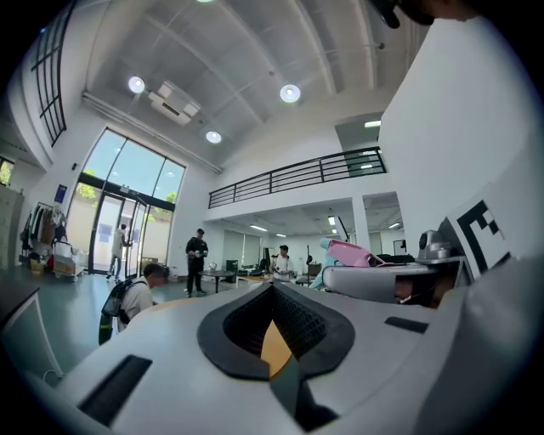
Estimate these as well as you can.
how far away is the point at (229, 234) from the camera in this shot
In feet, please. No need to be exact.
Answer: About 18 ft
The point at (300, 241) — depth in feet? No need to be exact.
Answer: About 21 ft
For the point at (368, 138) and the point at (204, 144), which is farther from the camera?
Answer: The point at (204, 144)
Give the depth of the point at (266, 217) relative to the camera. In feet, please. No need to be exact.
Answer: About 14 ft
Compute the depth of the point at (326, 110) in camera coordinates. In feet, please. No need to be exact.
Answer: About 9 ft
